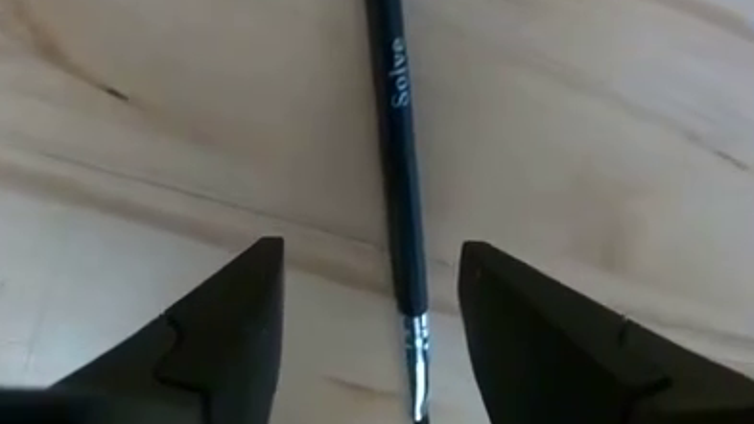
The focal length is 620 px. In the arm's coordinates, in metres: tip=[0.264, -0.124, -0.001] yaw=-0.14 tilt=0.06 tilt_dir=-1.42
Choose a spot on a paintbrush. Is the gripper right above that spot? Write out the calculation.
Paintbrush: pixel (390, 137)
Where the gripper would land: (369, 232)
Error right in the image ~ 0.003 m
Error up in the image ~ 0.021 m
Image right, in the arm's axes = (cos(yaw), sin(yaw)) = (cos(-0.14), sin(-0.14)) = (0.990, -0.140)
Image up, in the arm's axes = (-sin(yaw), cos(yaw)) = (0.140, 0.990)
Move = error right * image right + error up * image up = 0.003 * (0.990, -0.140) + 0.021 * (0.140, 0.990) = (0.006, 0.020) m
Target = tip + move = (0.264, -0.124) + (0.006, 0.020) = (0.270, -0.104) m
Length of the move = sqrt(0.006**2 + 0.020**2) = 0.021 m
Lined up (within 0.02 m)? 0.021 >= 0.02, so no
